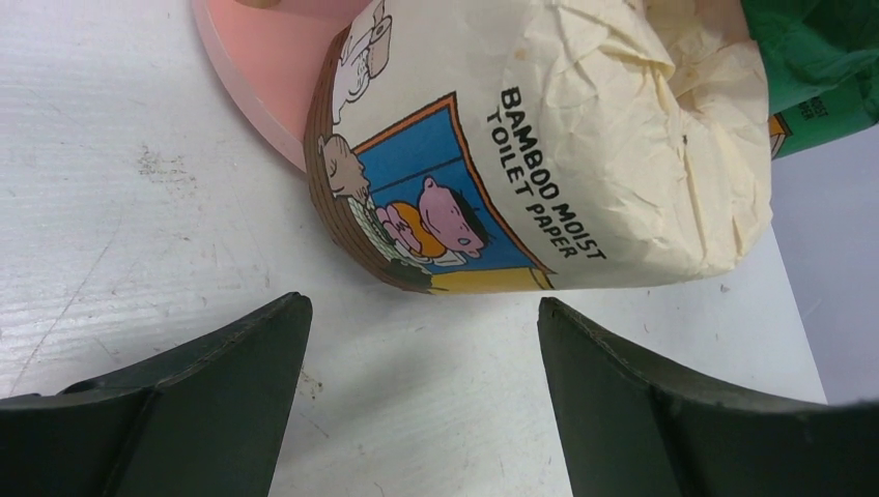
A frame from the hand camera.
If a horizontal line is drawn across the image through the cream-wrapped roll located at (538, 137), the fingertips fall below it.
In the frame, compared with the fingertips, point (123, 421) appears lower.
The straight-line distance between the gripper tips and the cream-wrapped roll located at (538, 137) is 7.6 centimetres.
